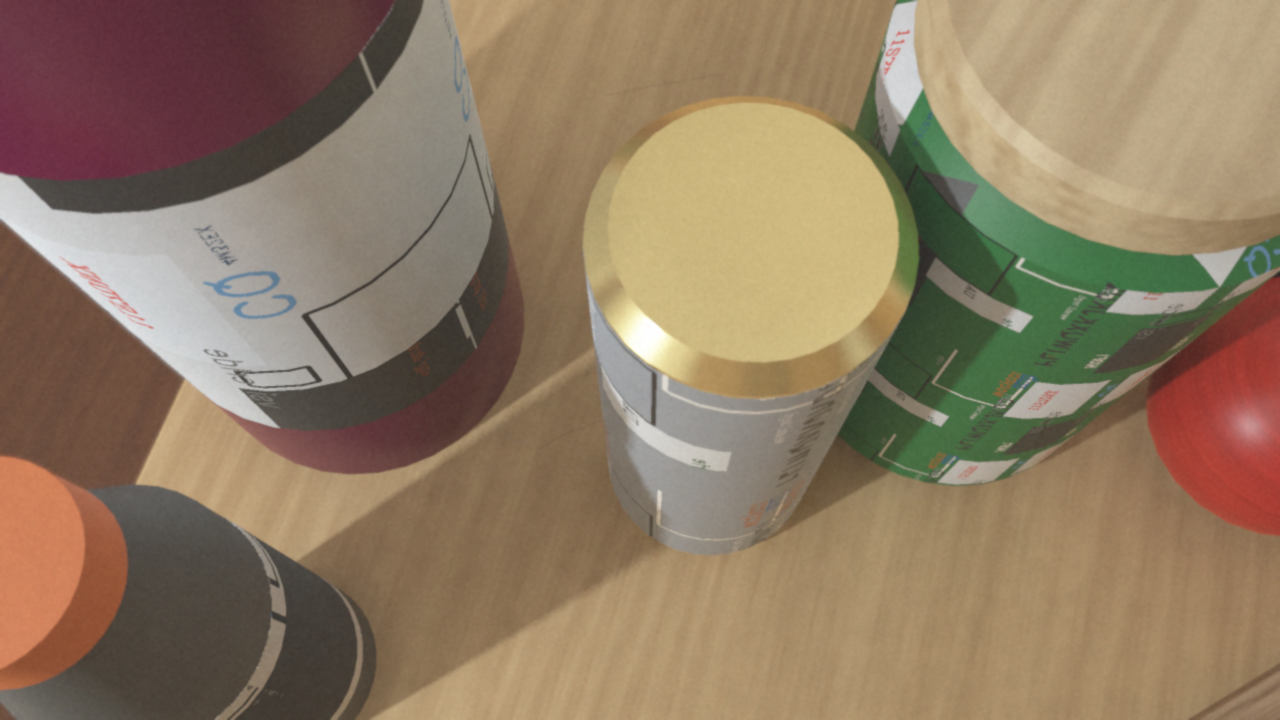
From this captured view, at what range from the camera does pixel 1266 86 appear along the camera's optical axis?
0.163 m

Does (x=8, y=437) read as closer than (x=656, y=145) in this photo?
No

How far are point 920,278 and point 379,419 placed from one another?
0.425 ft

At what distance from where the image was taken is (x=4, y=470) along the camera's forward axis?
0.151 metres

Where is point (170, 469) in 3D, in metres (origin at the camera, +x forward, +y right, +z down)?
(0.295, -0.126, 0.029)

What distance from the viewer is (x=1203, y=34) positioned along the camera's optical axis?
0.166 metres

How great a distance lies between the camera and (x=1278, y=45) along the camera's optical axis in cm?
16.5

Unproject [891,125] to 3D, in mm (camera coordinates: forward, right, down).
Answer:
(187, 43, -40)

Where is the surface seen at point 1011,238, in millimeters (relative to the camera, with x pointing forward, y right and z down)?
(175, 59, -19)

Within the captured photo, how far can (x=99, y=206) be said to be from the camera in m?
0.156

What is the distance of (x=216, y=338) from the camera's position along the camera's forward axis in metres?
0.203

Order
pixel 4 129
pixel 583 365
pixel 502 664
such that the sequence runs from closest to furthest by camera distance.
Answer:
1. pixel 4 129
2. pixel 502 664
3. pixel 583 365

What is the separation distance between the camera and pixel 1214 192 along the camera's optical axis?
0.156m

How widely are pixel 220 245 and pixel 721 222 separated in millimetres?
78

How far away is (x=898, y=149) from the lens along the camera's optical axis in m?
0.186

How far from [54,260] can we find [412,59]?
0.072 meters

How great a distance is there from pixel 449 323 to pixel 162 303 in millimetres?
66

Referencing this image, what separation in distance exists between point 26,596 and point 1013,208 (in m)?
0.153

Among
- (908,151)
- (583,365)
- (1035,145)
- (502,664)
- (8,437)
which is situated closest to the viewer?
(1035,145)

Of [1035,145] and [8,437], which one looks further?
[8,437]

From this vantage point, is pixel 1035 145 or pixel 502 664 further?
pixel 502 664

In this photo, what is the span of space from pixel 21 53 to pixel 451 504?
0.183m

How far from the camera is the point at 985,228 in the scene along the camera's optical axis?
17.6 cm
